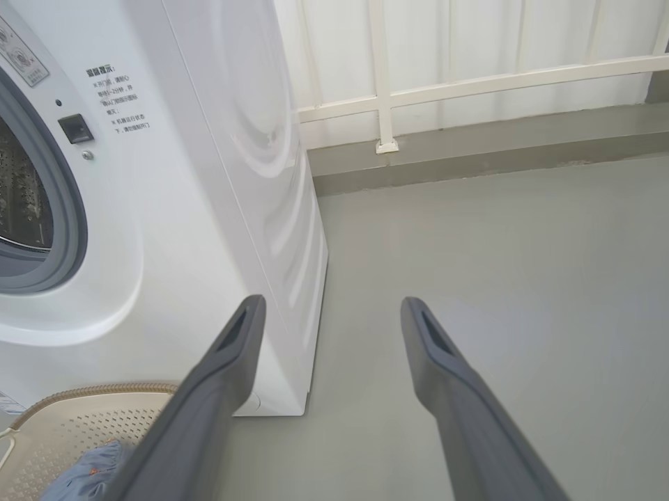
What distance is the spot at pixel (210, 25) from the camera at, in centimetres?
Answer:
~28 centimetres.
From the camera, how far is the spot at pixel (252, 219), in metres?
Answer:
~0.34 metres.
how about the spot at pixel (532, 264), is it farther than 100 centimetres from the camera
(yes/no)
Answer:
No.
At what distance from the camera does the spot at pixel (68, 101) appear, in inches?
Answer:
~9 inches.
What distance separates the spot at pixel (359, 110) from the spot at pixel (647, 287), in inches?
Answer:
~27 inches.
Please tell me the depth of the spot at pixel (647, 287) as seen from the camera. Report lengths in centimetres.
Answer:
~53 centimetres.
